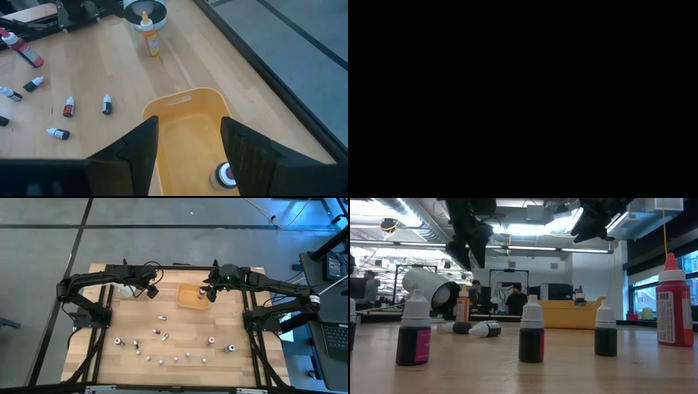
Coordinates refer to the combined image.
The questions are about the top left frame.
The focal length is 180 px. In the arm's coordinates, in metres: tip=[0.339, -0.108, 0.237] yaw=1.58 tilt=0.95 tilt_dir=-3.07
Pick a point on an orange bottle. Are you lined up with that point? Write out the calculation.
Orange bottle: at (151, 34)
Going straight down, the gripper lands at: (192, 182)
Gap right in the image ≈ -0.078 m
Gap up in the image ≈ 0.304 m
Image right, in the arm's axes = (cos(yaw), sin(yaw)) = (cos(1.58), sin(1.58)) = (-0.009, 1.000)
Image up, in the arm's axes = (-sin(yaw), cos(yaw)) = (-1.000, -0.009)
Move = gap right × image right + gap up × image up = -0.078 × (-0.009, 1.000) + 0.304 × (-1.000, -0.009) = (-0.303, -0.081) m
Goal = tip + move = (0.339, -0.108) + (-0.303, -0.081) = (0.036, -0.189) m
Distance to move = √((-0.303)² + (-0.081)²) = 0.314 m
Lined up (within 0.02 m)? 0.314 ≥ 0.02, so no
